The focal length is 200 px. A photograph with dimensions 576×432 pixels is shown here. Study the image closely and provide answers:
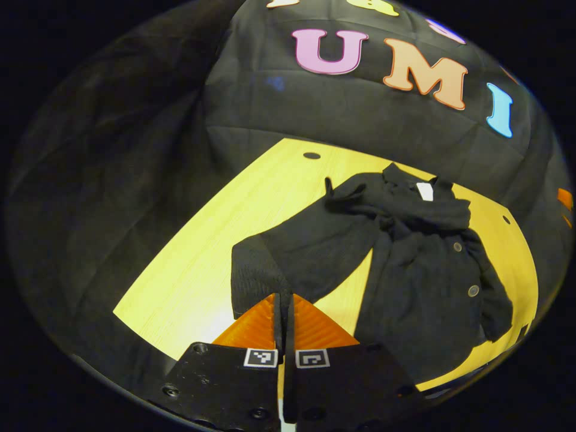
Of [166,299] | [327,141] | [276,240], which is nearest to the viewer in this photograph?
[166,299]

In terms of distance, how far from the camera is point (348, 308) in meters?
0.193

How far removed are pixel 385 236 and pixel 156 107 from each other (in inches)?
29.16

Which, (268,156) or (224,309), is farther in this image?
(268,156)

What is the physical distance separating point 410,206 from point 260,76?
0.773 meters

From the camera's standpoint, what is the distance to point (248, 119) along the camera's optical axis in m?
0.709

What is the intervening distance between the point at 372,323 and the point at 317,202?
248 millimetres

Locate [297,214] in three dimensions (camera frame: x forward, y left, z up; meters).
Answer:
(0.319, -0.016, 0.003)

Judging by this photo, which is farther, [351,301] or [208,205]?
[208,205]

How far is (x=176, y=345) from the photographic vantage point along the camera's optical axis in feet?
0.448

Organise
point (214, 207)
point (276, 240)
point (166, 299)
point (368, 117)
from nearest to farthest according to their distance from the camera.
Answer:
1. point (166, 299)
2. point (276, 240)
3. point (214, 207)
4. point (368, 117)

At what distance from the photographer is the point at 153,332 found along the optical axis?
141 millimetres

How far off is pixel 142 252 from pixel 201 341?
18.35 inches

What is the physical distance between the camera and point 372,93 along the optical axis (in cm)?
50.4

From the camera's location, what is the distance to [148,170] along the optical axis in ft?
1.509

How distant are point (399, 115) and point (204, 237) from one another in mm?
755

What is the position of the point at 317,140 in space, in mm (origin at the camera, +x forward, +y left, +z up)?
(700, -119, 342)

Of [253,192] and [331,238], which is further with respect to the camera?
[253,192]

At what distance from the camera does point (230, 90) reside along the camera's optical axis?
627 mm

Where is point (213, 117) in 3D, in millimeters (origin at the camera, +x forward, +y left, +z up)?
(718, 343, 518)

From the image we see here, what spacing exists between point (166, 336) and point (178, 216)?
1.940ft

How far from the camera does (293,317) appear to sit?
4.10 inches

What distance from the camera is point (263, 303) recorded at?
12.3 centimetres
